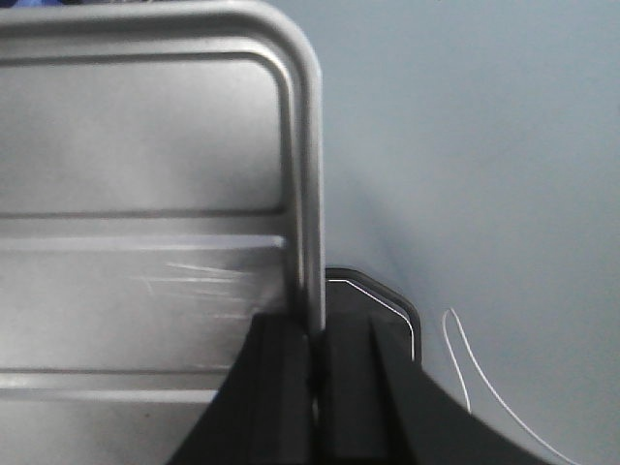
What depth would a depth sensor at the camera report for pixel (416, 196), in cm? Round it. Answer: 96 cm
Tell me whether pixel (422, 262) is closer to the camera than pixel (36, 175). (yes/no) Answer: no
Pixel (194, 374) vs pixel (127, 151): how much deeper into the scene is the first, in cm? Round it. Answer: 3 cm
